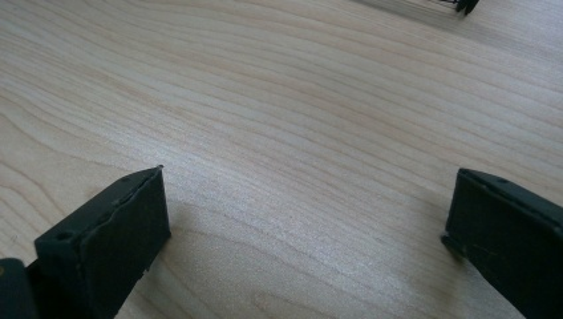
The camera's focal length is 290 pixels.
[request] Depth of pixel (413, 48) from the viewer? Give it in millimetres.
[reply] about 139 mm
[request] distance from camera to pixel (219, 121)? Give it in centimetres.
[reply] about 12.0 cm
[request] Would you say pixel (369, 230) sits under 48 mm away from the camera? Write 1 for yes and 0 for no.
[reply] 0
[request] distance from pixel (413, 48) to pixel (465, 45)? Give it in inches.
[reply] about 1.0 in
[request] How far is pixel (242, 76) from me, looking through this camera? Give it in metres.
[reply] about 0.131 m
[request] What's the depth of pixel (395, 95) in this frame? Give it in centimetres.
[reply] about 12.6 cm
